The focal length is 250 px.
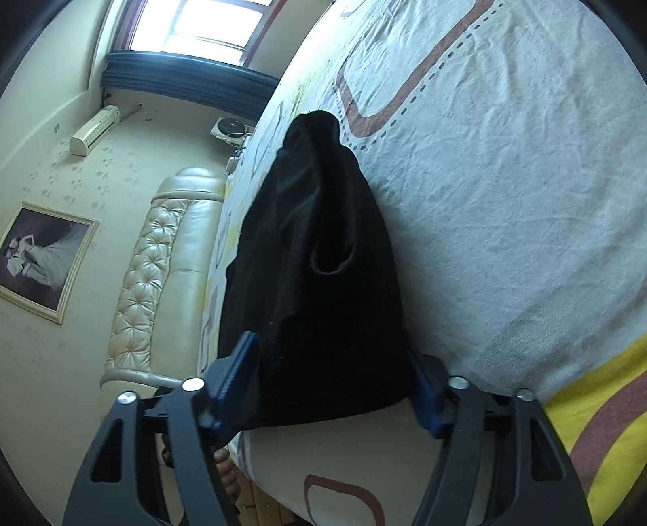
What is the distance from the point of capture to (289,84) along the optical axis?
63.8 centimetres

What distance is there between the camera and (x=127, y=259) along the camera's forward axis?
1.281m

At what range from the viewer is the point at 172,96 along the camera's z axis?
1.804m

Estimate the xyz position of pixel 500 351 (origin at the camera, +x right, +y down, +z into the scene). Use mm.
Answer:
(59, 27, 66)

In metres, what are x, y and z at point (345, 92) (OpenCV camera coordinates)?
(0.021, -0.196, 0.222)

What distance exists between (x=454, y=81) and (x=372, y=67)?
133 millimetres

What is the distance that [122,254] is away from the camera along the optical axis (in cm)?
127.3

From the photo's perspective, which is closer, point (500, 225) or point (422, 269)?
point (500, 225)

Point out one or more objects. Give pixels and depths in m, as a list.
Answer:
- padded headboard (162, 262): 1.165 m
- bed sheet (506, 202): 0.073 m
- pants (320, 283): 0.096 m

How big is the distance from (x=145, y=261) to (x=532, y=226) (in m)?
1.540

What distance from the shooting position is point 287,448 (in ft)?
0.583

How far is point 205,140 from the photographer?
206.6cm

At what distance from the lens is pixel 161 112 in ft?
6.578

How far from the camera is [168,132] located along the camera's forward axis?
1912 millimetres

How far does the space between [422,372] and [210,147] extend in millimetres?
2650

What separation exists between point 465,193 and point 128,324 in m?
1.372

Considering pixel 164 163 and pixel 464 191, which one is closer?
pixel 464 191

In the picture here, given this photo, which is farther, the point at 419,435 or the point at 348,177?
the point at 348,177
